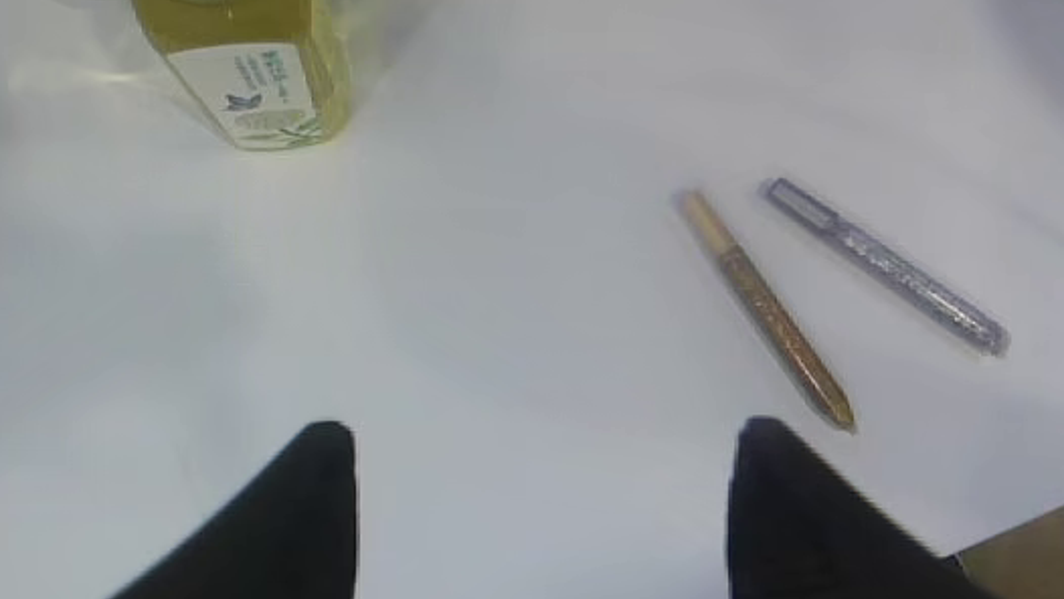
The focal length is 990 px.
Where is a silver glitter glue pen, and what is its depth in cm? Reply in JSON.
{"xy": [860, 247], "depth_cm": 46.5}
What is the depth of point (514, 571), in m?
0.430
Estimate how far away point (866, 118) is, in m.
0.485
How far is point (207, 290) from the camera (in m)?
0.445
